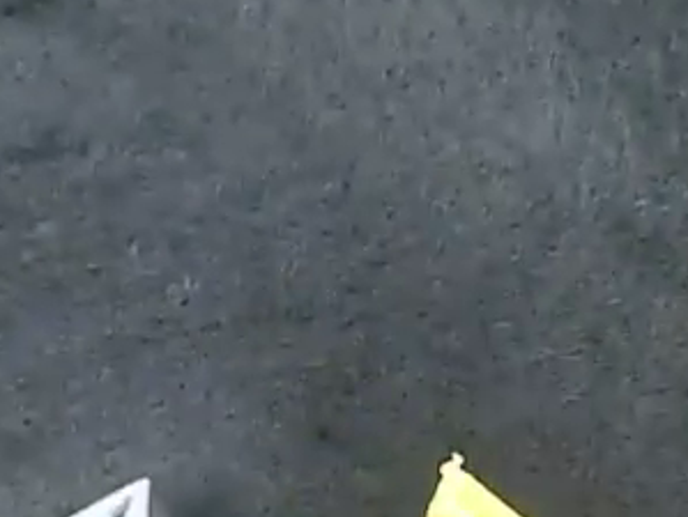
Prompt: Please report the distance between the lens and the surface at column 295, row 469. (in metres)
Response: Roughly 0.150m

Prompt: Find the distance between the surface at column 445, row 187 and the camera. (in metres)
Response: Roughly 0.153m

Prompt: Could you check if the surface at column 610, row 145 is closer to the camera than 0.4m? Yes or no?
Response: Yes

Prompt: How far does the surface at column 431, row 178 lie from the point of view of this shot in metres?
Response: Roughly 0.153m

